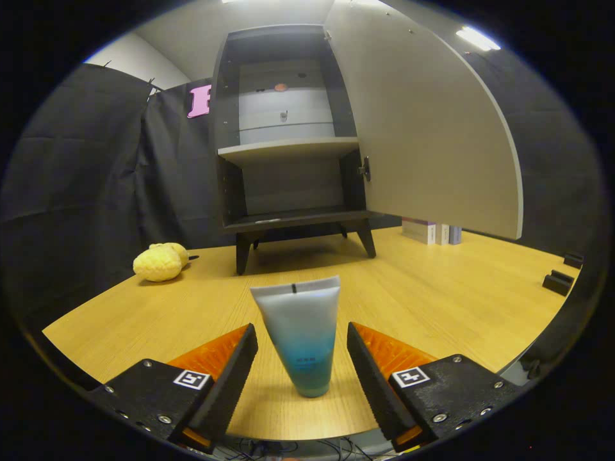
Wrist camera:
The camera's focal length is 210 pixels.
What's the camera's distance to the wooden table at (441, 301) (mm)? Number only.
266
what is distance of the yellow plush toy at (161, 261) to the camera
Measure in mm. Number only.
428
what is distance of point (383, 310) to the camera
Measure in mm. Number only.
275
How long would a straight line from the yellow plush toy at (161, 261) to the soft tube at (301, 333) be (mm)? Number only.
486
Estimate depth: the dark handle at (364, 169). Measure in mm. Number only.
430
